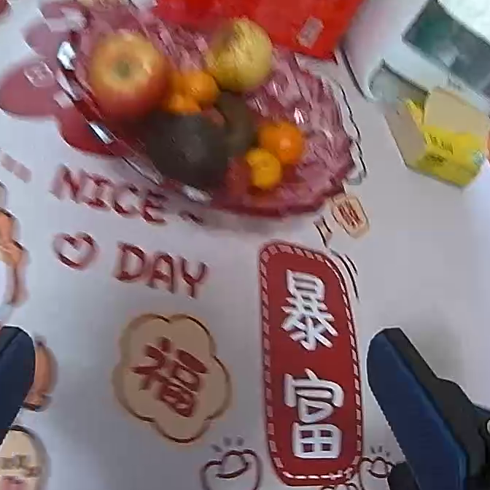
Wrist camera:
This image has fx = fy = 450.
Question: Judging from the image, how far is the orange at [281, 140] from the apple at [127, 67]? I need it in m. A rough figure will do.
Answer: That's roughly 0.15 meters.

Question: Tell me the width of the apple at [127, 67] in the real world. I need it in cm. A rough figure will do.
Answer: Approximately 6 centimeters.

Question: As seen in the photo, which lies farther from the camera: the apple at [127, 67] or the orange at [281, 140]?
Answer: The orange lies farther out.

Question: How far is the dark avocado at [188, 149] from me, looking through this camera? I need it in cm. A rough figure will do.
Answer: 32 centimeters, roughly.

